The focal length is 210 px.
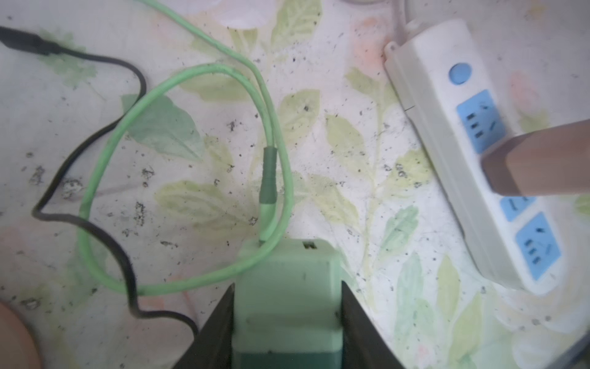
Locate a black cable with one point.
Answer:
(64,166)

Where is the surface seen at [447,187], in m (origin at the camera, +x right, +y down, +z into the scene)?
(0.121, 0.007, 0.156)

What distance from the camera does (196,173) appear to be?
12.6 cm

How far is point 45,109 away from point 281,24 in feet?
0.48

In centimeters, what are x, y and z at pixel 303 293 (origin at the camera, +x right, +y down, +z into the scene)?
(0.6, 3.9, 7.5)

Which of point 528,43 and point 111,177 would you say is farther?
point 528,43

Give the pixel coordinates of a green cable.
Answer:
(95, 178)

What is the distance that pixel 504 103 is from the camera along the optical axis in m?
0.19

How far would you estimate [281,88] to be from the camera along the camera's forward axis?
0.14 m

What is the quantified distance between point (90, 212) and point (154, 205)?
0.101 feet

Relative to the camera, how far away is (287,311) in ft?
0.24

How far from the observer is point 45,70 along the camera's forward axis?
0.11m

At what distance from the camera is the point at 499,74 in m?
0.19

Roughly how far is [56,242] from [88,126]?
0.197 ft

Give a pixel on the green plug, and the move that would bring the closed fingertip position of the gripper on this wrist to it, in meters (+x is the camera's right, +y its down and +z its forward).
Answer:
(287, 307), offset (0.001, -0.008, -0.020)

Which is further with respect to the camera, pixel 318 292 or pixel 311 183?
pixel 311 183

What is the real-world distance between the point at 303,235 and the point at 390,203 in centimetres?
7.0

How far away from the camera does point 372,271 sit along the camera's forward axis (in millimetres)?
146

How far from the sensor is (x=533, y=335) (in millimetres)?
172

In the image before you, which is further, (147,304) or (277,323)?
(147,304)
